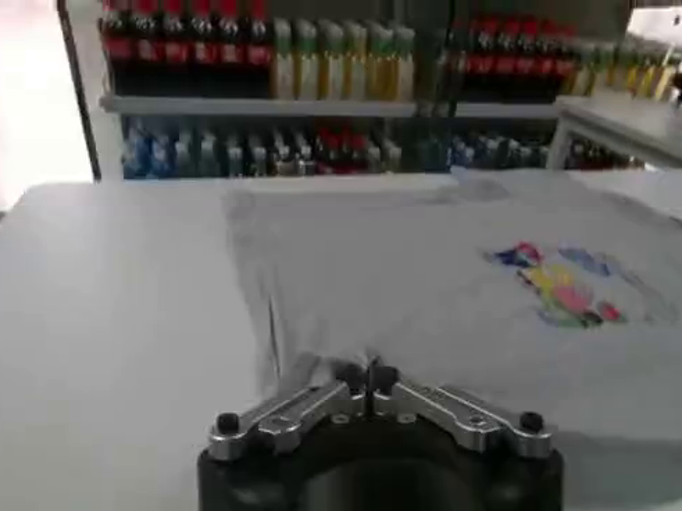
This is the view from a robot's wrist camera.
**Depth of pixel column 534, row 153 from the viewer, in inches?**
63.4 in from the camera.

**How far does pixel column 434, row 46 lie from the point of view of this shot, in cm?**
I'd estimate 131.5 cm.

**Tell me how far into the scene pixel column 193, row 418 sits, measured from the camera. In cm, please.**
Somewhere near 29.0 cm.

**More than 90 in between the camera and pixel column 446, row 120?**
No.

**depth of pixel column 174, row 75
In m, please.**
Depth: 1.252 m.

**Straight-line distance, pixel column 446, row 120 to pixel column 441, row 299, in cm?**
roughly 107.9 cm

